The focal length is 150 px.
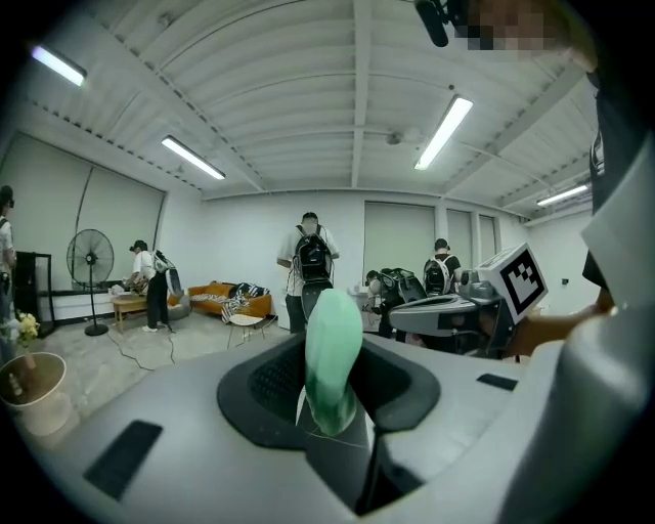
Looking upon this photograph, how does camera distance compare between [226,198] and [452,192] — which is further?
[226,198]

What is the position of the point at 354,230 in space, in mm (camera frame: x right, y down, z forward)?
(578, -586, 2978)

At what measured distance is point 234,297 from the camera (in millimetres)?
2667

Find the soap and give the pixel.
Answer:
(333, 353)

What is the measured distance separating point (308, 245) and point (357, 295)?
1.40 m

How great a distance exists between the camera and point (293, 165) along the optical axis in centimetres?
247.3

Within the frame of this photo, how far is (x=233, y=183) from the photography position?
309.8 cm

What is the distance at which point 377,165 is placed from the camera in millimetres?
2319

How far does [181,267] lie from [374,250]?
4.54 metres

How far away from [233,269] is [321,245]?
2785 millimetres

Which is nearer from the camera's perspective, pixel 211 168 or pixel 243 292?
pixel 211 168

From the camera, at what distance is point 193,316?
8.186 ft

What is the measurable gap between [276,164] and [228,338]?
3009 millimetres

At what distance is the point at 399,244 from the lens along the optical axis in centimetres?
294.6

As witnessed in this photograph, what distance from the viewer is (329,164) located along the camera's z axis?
241.9cm

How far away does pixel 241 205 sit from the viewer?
3.31m

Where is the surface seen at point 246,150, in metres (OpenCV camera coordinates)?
(-1.262, -1.754, 2.006)

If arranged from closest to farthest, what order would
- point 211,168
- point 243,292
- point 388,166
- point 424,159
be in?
point 424,159 → point 211,168 → point 388,166 → point 243,292
